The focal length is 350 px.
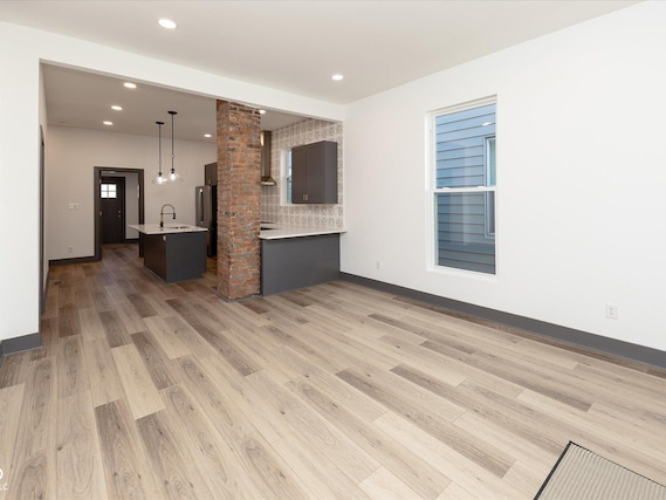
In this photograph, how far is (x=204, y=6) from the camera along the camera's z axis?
269 centimetres

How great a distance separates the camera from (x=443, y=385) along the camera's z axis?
2.45 meters

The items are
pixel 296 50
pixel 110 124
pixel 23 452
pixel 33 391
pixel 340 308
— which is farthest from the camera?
pixel 110 124

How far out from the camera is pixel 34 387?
2.35 m

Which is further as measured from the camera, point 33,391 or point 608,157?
point 608,157

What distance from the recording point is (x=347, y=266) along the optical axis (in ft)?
18.3

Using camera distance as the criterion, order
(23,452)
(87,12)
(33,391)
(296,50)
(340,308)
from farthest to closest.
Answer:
(340,308) > (296,50) > (87,12) > (33,391) > (23,452)

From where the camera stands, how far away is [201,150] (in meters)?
8.79

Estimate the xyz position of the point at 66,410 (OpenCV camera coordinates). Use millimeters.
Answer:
(-1603, 963, 2089)

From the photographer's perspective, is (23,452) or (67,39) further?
(67,39)

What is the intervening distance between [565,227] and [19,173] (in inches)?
186

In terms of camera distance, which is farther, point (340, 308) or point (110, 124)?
point (110, 124)

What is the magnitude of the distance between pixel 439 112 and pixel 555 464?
11.9 feet

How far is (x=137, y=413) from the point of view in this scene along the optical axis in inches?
81.7

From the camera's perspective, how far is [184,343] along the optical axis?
314 cm

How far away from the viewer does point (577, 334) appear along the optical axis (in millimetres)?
3127

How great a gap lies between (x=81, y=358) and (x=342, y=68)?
3.77m

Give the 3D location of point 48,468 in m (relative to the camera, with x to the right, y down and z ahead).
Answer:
(-1.33, 1.02, 1.62)

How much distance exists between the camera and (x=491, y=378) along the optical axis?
8.38ft

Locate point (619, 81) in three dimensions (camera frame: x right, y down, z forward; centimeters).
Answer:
(226, -133, 281)

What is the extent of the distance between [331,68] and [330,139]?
5.84 feet

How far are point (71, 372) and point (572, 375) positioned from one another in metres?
3.68

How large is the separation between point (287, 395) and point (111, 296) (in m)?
3.58
